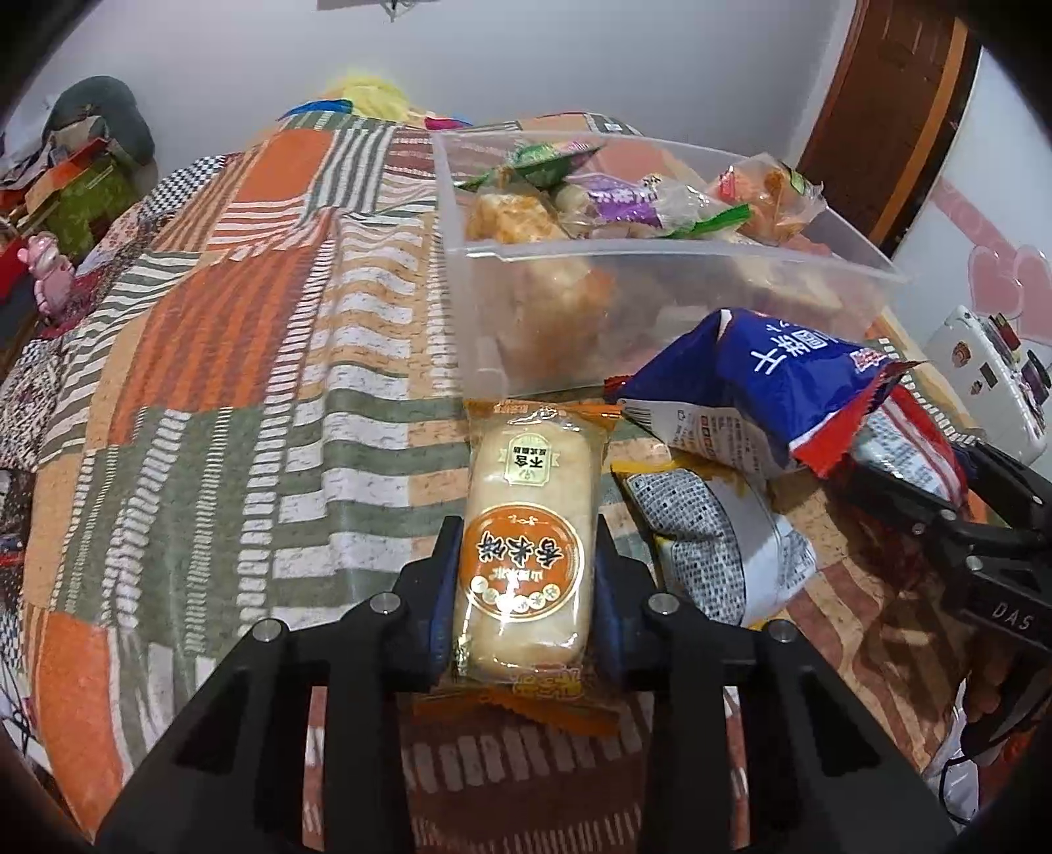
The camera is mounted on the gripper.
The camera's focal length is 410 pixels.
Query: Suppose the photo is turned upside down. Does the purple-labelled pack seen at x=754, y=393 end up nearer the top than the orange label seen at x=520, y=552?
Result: no
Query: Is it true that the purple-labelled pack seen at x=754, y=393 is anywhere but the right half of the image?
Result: no
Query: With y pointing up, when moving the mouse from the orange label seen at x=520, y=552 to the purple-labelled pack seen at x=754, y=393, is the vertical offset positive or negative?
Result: positive
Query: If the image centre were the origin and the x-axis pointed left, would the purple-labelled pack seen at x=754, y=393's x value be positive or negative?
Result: negative
